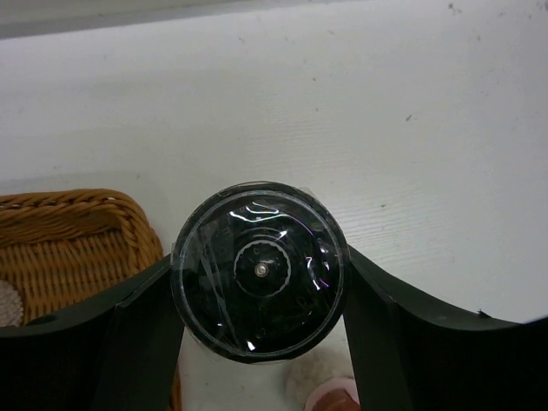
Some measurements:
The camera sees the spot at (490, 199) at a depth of 30.2 cm.
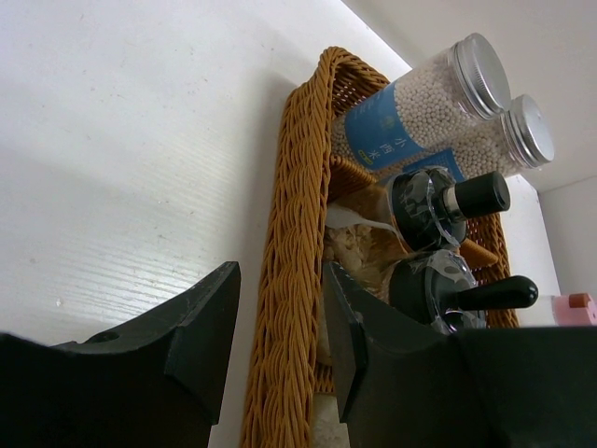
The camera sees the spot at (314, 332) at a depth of 20.9 cm.
